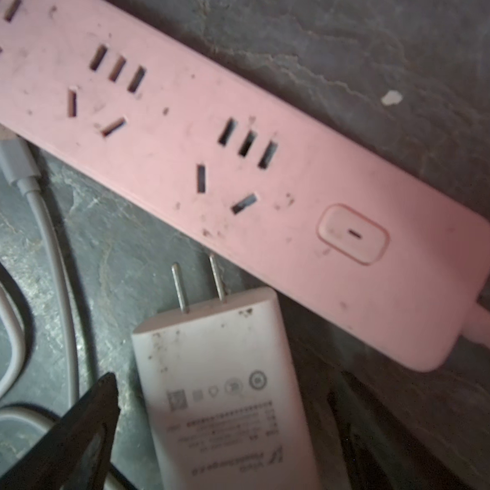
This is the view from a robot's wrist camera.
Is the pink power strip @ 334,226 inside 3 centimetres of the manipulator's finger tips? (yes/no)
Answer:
no
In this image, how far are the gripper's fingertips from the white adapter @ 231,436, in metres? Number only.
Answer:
0.015
